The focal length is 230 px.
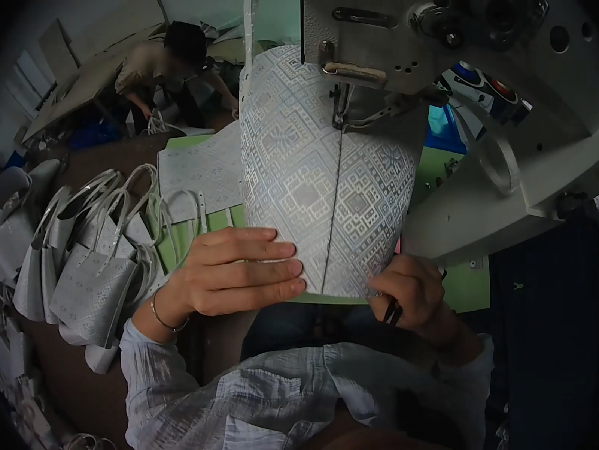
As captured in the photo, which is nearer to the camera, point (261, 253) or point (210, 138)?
point (261, 253)

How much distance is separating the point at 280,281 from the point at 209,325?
1396mm

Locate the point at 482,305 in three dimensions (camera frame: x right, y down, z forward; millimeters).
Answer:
(628, 277, 570)

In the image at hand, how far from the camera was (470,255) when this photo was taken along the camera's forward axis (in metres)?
0.619

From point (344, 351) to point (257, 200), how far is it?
0.301 meters

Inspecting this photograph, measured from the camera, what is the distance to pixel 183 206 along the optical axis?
2.176 feet

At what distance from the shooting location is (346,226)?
193 mm

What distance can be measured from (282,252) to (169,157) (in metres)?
0.702

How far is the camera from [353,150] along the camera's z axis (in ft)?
0.637

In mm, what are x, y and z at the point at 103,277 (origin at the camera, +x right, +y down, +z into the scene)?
(-576, 153, 482)

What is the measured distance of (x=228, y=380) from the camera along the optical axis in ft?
0.778

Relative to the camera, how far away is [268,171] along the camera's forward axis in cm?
20.7

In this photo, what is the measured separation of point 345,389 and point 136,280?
25.11 inches

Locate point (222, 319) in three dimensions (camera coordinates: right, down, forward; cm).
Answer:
(-50.4, 61.7, 136.5)

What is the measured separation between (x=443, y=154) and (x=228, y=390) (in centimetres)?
92.2

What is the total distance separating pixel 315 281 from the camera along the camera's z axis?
19.2 centimetres

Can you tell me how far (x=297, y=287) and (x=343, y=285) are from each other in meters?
0.040

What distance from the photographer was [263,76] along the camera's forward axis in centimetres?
22.3

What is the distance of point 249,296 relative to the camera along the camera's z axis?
0.565 feet
